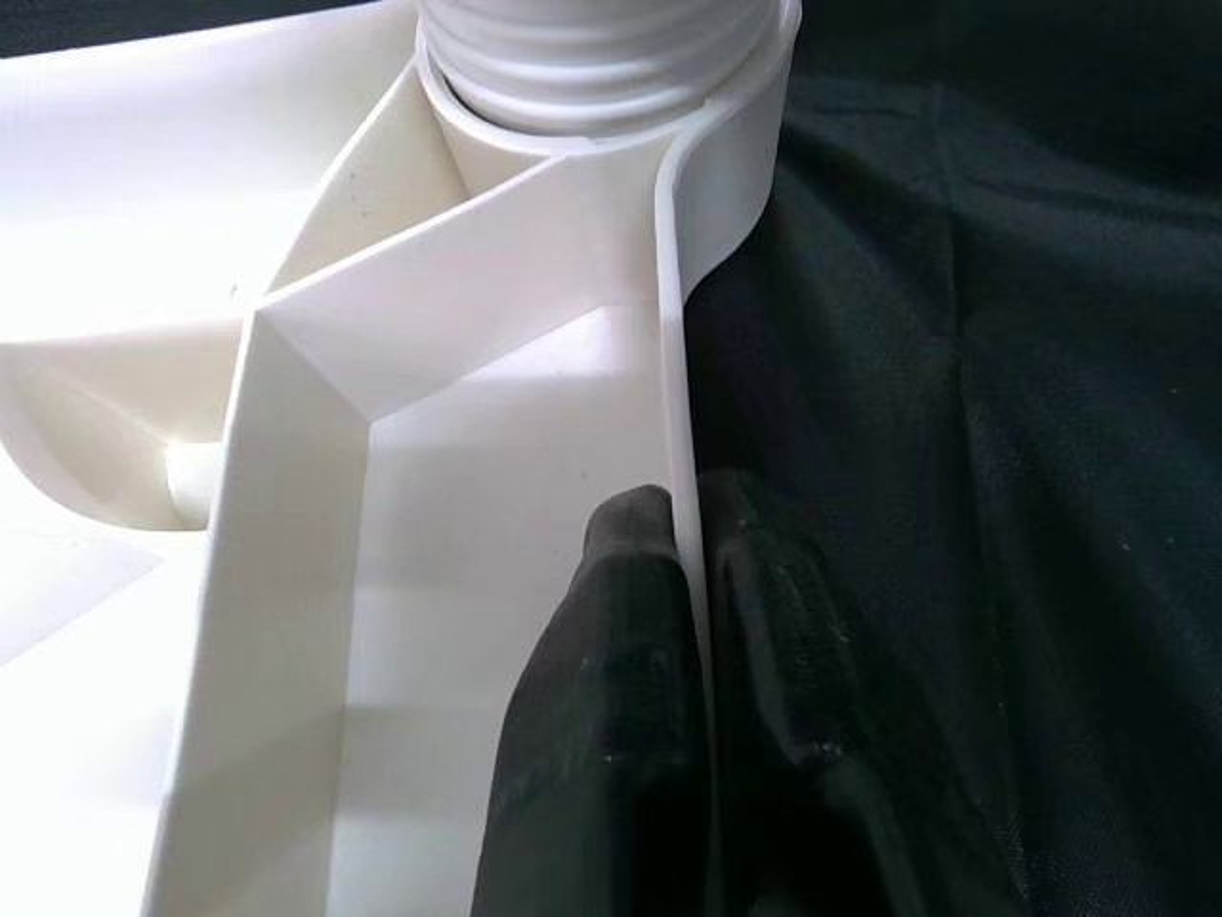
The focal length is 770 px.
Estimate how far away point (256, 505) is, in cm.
11.2
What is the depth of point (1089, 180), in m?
0.124
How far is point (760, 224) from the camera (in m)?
0.127
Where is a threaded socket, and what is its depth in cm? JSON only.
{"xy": [594, 58], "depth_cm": 9.6}
